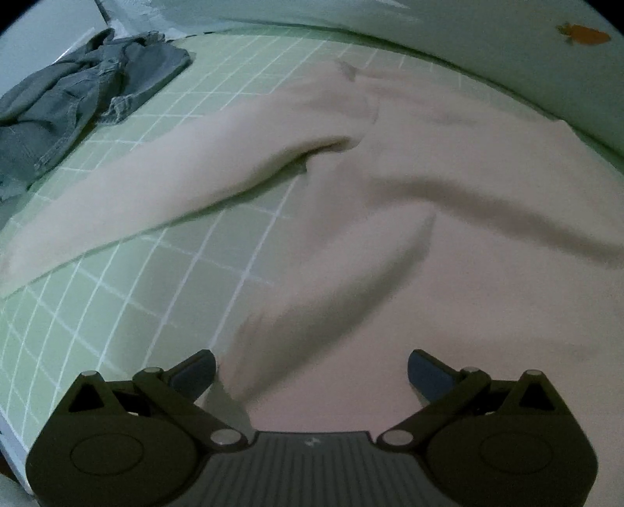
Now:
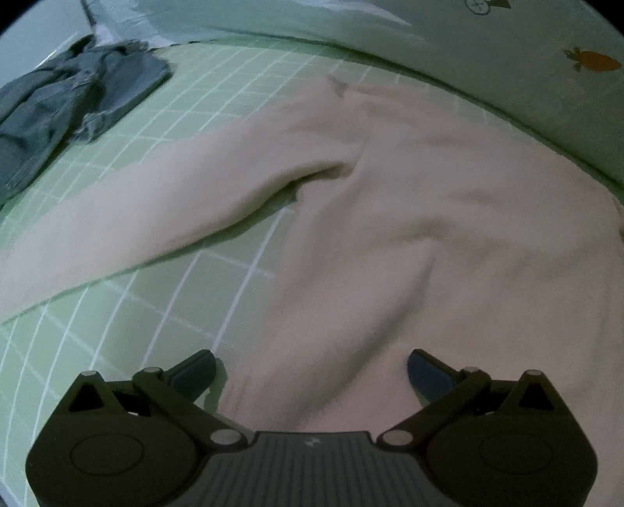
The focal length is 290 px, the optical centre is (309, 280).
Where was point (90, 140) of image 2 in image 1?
[118, 121]
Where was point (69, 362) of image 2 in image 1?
[100, 309]
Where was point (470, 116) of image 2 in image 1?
[472, 91]
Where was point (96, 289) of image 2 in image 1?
[130, 242]
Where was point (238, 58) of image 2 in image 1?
[253, 45]
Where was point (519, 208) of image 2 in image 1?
[519, 169]
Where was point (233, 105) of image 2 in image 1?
[252, 85]
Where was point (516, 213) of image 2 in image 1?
[516, 173]
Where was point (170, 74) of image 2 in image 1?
[190, 61]
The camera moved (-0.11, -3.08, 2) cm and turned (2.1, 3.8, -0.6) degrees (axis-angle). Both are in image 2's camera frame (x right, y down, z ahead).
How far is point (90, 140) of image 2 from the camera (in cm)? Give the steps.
Match in image 1: (118, 121)
Lens distortion: too large to triangulate
Depth by eye ≈ 23.8 cm
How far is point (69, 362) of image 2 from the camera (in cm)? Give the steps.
Match in image 1: (100, 309)
Lens distortion: too large to triangulate
Depth by eye ≈ 14.4 cm
